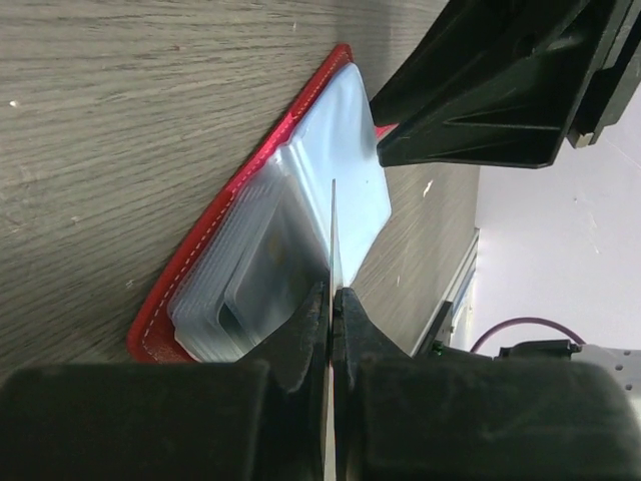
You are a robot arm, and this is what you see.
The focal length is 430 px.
> I'm wondering how far pixel (45,456) is from pixel (228,34). Measure in inches. Leave out the unit.
5.1
> Relative to pixel (166,321), how far back does pixel (567,76) sit in inches? Leave out the unit.
1.8
> In three-dimensional space, how far apart are pixel (64,295) and pixel (545,313) in inches? Leave out the unit.
28.7
> depth of pixel (228,34)
Measure in inches. Leave out the unit.
5.3
